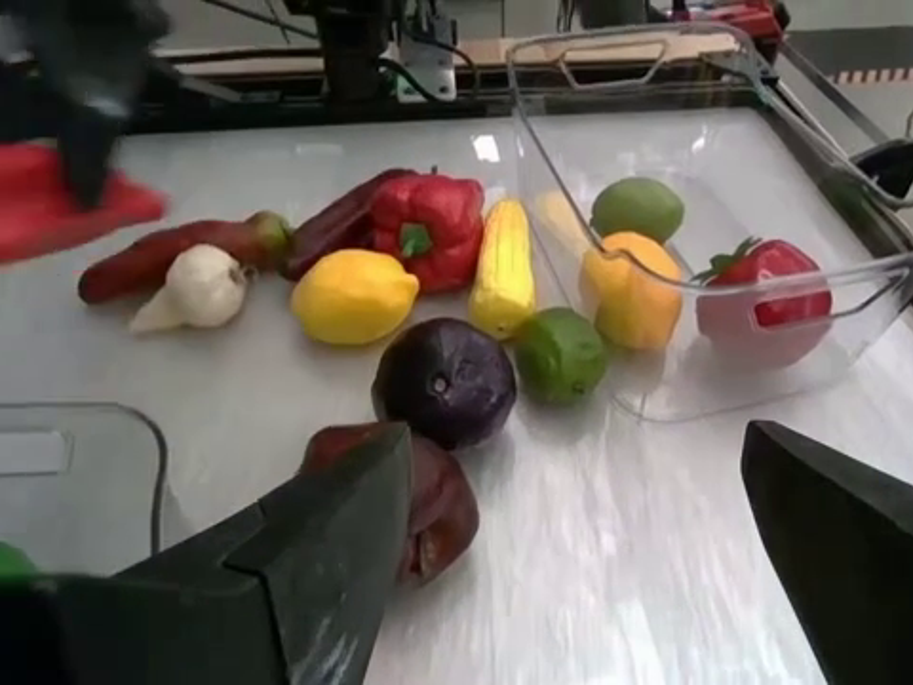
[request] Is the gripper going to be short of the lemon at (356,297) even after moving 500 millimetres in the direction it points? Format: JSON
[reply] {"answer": false}
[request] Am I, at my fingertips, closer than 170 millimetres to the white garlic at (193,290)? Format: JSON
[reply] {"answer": false}
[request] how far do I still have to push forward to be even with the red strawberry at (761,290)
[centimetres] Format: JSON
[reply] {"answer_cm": 15.2}
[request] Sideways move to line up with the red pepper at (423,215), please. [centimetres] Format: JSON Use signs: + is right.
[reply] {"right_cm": -6.9}
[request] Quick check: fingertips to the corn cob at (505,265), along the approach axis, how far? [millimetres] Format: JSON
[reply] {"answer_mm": 262}
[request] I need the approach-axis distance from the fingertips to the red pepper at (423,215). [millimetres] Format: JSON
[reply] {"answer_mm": 288}
